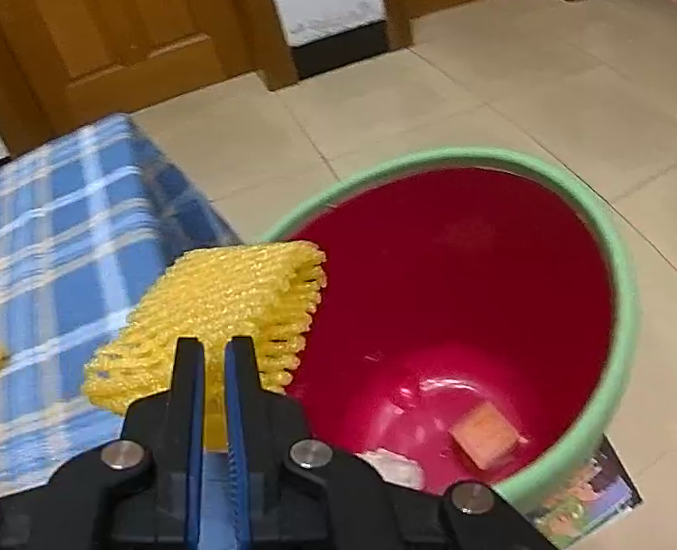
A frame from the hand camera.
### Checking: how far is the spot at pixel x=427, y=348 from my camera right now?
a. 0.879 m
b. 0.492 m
b

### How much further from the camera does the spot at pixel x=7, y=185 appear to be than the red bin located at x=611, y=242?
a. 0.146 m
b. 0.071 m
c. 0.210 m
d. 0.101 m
a

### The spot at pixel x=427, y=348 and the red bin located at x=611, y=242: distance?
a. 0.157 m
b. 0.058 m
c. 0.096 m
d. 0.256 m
d

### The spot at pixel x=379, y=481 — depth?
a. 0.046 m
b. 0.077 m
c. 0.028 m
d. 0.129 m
b

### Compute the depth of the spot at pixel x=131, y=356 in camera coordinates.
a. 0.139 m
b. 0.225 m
a

